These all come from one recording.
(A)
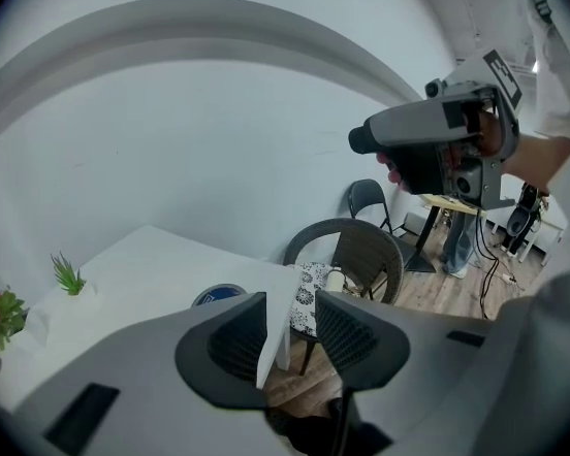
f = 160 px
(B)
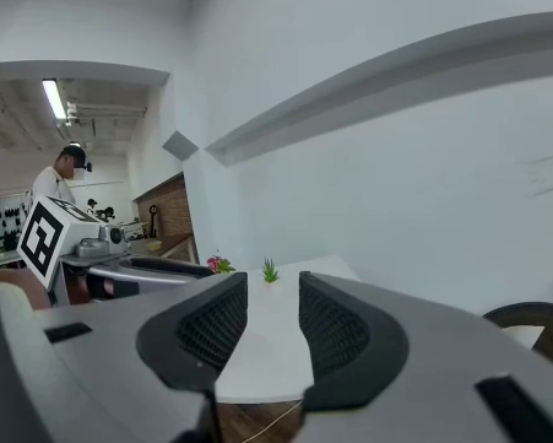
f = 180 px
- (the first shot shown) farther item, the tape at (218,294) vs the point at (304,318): point at (304,318)
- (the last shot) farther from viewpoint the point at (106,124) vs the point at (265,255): point at (106,124)
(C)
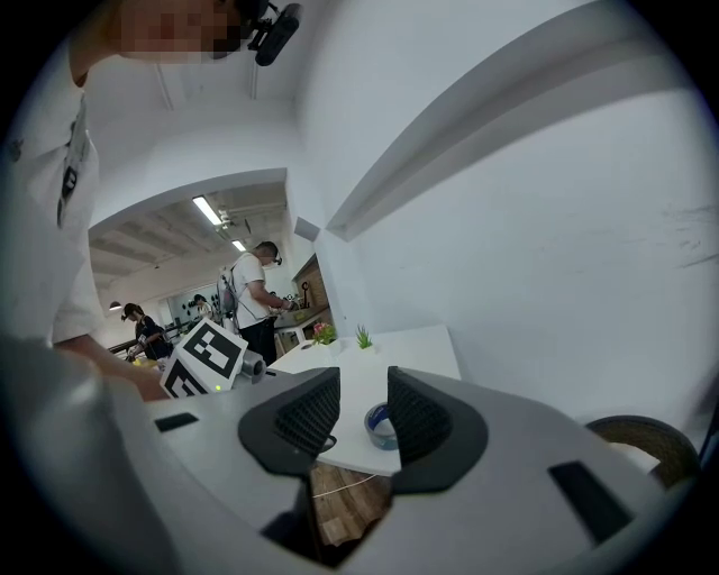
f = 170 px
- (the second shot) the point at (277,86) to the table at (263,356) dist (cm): 91.4
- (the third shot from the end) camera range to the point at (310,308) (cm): 61.9
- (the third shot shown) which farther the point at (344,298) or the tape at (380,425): point at (344,298)
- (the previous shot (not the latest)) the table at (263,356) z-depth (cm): 40.2
